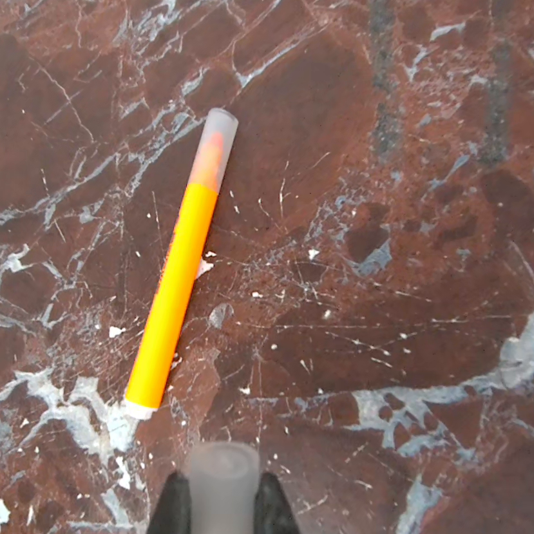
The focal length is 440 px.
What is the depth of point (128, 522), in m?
0.186
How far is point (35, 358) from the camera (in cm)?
21.8
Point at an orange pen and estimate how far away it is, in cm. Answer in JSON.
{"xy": [143, 395], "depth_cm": 18.4}
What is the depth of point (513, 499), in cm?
15.0
